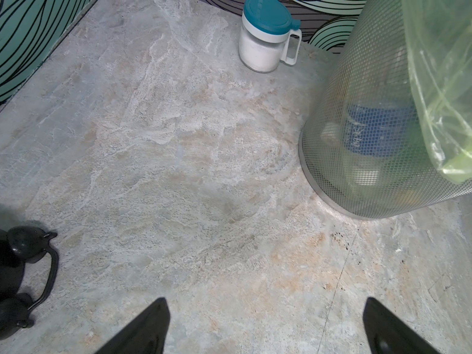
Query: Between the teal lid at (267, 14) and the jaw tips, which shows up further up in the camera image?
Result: the teal lid at (267, 14)
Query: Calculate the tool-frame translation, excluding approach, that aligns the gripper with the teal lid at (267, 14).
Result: 0.008 m to the right; 0.176 m up
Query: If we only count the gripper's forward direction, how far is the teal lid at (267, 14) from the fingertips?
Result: approx. 0.363 m
